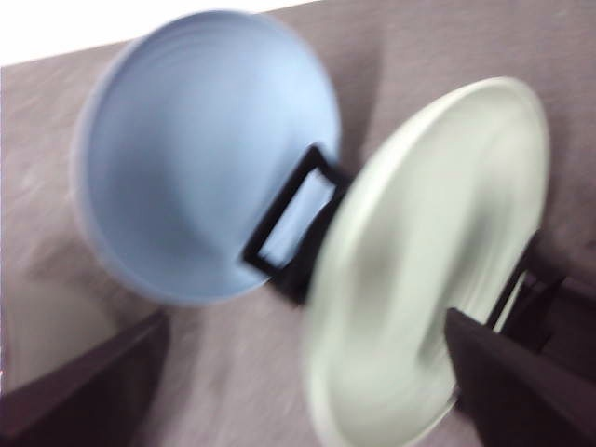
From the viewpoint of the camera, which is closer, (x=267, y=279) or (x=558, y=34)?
(x=267, y=279)

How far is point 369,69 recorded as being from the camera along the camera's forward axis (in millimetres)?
415

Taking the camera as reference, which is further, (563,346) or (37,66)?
(37,66)

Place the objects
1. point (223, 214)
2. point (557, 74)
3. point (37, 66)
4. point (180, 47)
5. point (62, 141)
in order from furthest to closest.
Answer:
point (37, 66)
point (62, 141)
point (557, 74)
point (223, 214)
point (180, 47)

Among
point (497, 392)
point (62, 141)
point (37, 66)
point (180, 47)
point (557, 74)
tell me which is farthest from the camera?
point (37, 66)

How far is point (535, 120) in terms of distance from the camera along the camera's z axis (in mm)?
230

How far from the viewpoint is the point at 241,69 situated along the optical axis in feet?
0.973

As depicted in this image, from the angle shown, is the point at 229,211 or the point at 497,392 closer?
the point at 497,392

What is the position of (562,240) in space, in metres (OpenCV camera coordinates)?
(0.185, 0.013, 0.305)

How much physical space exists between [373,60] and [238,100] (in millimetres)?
175

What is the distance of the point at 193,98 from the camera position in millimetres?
284

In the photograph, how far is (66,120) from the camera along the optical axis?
1.774 feet

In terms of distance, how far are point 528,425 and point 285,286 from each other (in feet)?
0.840

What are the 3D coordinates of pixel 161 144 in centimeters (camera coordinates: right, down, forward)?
(-9.5, -5.1, 27.8)

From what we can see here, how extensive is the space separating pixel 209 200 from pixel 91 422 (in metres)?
0.236

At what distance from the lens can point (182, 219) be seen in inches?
11.86

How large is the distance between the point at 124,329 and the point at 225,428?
139mm

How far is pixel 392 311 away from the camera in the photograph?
0.747ft

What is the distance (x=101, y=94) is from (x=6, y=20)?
48.1 centimetres

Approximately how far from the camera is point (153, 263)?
0.284 m

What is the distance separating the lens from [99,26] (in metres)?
0.555

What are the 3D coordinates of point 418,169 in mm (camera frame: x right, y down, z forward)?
(53, -25, 200)

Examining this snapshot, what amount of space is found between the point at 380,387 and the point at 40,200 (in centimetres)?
46.2
